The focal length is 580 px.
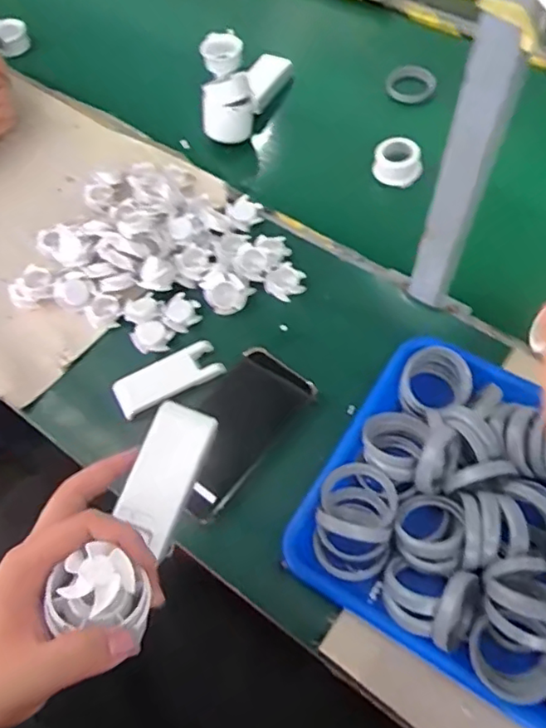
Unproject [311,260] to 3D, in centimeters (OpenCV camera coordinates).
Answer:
(4.2, -11.2, 63.0)

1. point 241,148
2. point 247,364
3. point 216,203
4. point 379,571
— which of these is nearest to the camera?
point 379,571

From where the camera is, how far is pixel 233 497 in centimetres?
51.5

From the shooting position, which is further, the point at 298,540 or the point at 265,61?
the point at 265,61

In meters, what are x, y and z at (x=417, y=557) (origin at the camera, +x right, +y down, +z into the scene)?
(0.113, 0.151, 0.450)

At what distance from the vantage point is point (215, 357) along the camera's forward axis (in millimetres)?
583

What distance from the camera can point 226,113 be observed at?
0.704m

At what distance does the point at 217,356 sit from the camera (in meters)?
0.584

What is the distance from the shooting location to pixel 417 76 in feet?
2.559

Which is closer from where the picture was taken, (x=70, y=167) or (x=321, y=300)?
(x=321, y=300)

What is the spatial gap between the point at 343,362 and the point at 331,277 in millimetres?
93

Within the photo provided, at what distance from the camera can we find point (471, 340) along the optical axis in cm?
57.3

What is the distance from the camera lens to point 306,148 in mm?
983

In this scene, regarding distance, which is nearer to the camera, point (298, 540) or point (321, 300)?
point (298, 540)

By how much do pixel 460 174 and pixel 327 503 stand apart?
0.282 meters

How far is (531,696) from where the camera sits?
400mm

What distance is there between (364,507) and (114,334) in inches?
12.29

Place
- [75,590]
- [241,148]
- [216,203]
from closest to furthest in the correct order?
[75,590] → [216,203] → [241,148]

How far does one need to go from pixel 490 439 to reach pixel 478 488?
0.136 ft

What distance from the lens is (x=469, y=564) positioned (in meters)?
0.437

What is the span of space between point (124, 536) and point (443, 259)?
36.2 centimetres

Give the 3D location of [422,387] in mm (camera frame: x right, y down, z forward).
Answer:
(143, 23, 554)

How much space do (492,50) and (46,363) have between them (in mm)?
484
